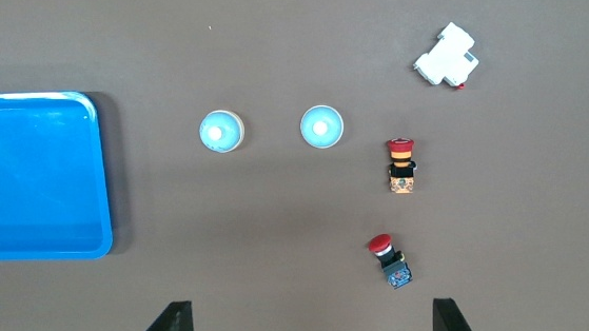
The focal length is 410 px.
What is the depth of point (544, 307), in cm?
64.5
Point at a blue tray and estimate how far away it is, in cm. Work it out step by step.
Location: (55, 214)
Opposite edges: (53, 93), (56, 258)
Apparent size = √((56 - 53)² + (258 - 93)²) = 165 px
True size ≈ 26.3 cm
Distance = focal length × true size / apparent size = 410 × 26.3 / 165 = 65.4 cm
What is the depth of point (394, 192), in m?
0.630
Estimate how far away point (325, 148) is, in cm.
62.5
